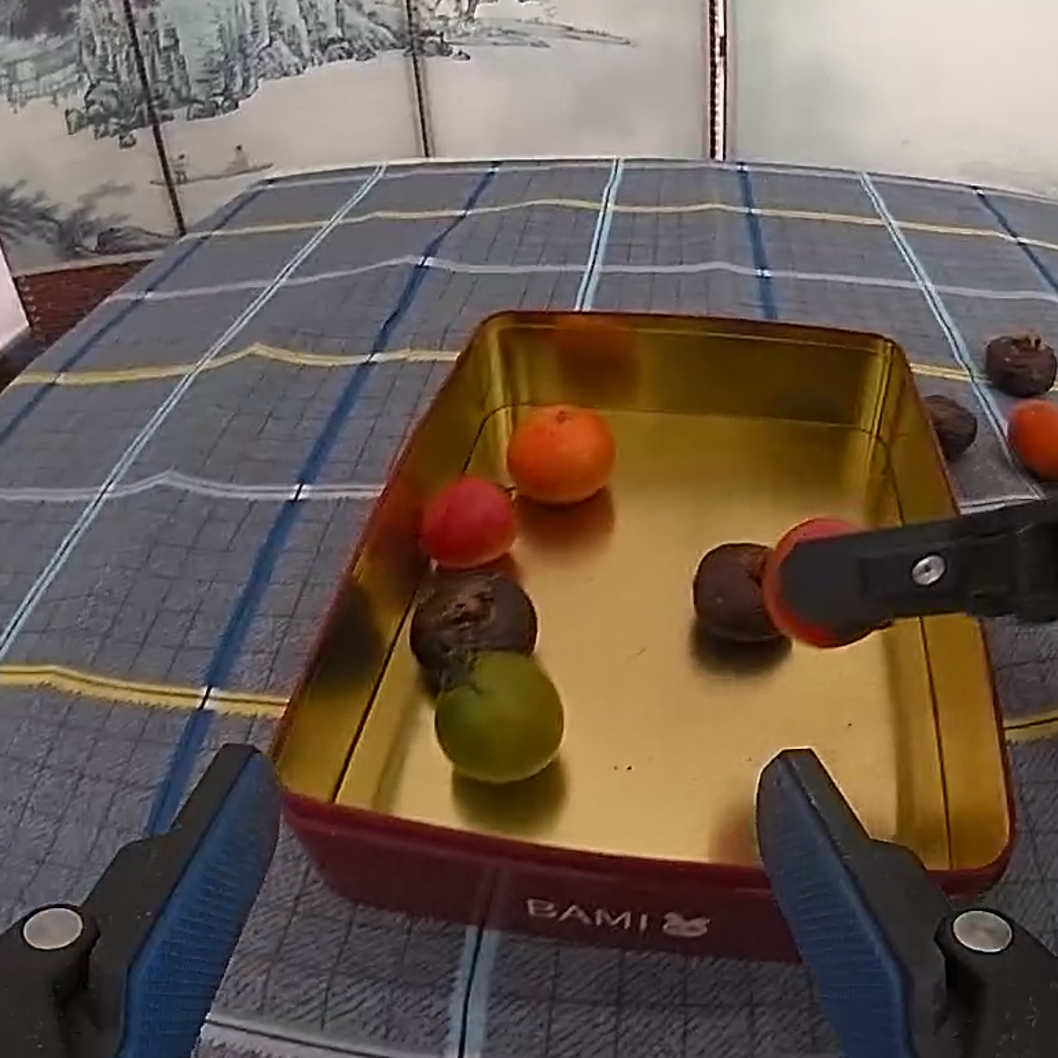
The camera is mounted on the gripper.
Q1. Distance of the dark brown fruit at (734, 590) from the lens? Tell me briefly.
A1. I'd estimate 0.259m.

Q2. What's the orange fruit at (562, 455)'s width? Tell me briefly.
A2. Somewhere near 0.041m.

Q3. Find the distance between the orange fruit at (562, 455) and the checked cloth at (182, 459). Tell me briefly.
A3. Approximately 0.186m.

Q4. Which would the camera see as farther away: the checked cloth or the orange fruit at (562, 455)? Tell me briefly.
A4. I think the checked cloth.

